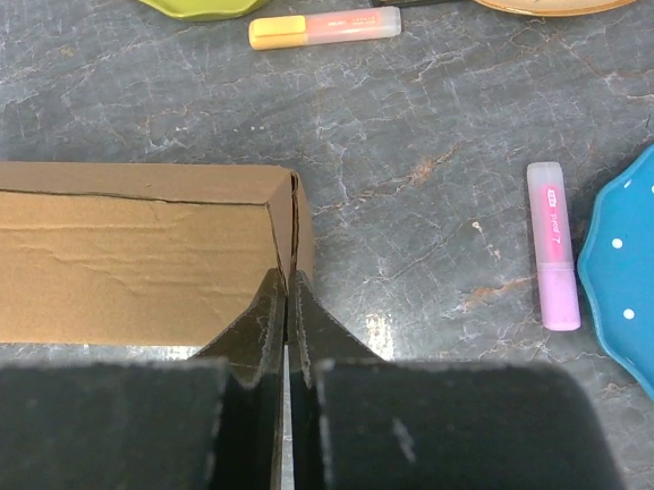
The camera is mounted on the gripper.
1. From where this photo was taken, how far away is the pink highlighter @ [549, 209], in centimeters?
about 31.0 cm
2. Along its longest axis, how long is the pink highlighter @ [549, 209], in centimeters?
about 11.7 cm
